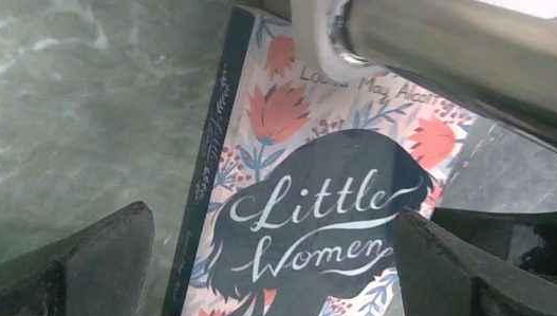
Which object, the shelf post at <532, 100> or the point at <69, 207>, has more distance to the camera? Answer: The point at <69, 207>
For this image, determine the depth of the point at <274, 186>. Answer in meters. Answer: 0.209m
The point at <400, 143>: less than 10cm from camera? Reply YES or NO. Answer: NO
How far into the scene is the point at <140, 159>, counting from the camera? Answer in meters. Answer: 0.198m
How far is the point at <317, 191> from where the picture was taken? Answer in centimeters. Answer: 22.1cm
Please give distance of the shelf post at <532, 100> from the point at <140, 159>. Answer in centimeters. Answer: 15.5cm
